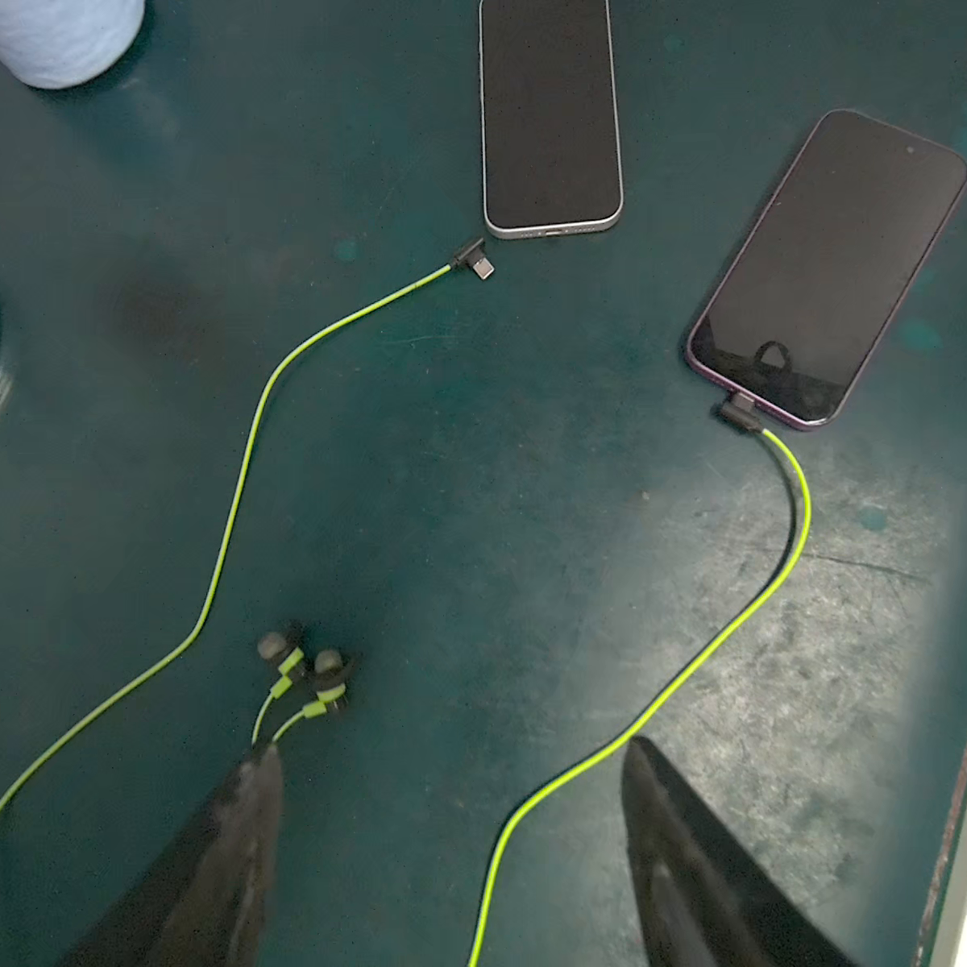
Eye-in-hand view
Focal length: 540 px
Distance from the jaw tips to the phone at (789, 330) along the approach axis?
(a) 0.11 m
(b) 0.19 m
b
Should the end effector go left or right so it's aligned with the phone at (789, 330)?
(a) right
(b) left
a
